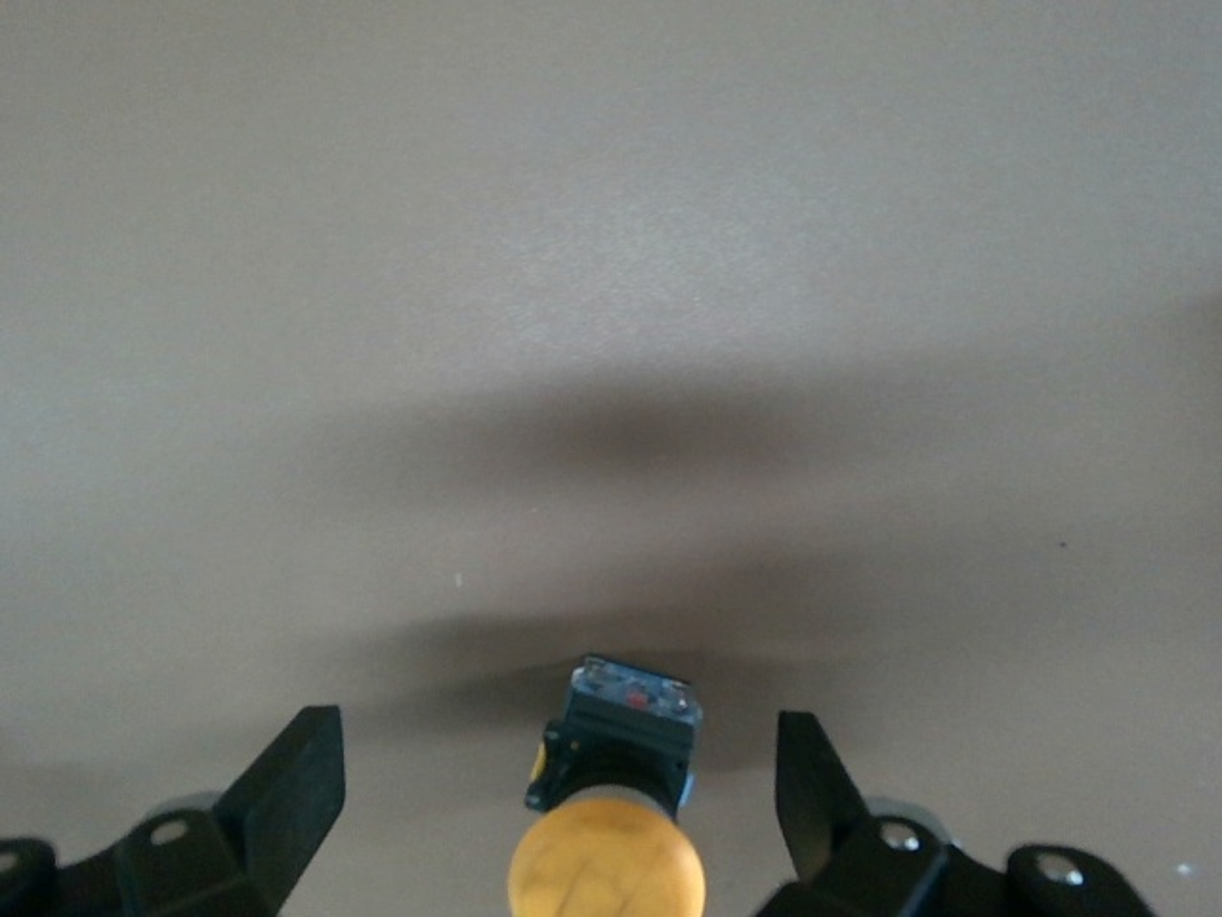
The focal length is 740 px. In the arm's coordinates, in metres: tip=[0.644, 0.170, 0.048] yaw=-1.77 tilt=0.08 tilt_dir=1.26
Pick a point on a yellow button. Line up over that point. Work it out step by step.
Yellow button: pixel (611, 812)
Spot straight below the gripper: (581, 682)
Error right in the image ≈ 0.011 m
Error up in the image ≈ -0.006 m
Image right, in the arm's axes = (cos(yaw), sin(yaw)) = (cos(-1.77), sin(-1.77)) = (-0.198, -0.980)
Image up, in the arm's axes = (-sin(yaw), cos(yaw)) = (0.980, -0.198)
Move = error right × image right + error up × image up = 0.011 × (-0.198, -0.980) + (-0.006) × (0.980, -0.198) = (-0.008, -0.010) m
New position = tip + move = (0.644, 0.170) + (-0.008, -0.010) = (0.636, 0.160) m
Length of the move = √((-0.008)² + (-0.010)²) = 0.013 m
Lined up to begin with (within 0.02 m)? 0.013 < 0.02, so yes
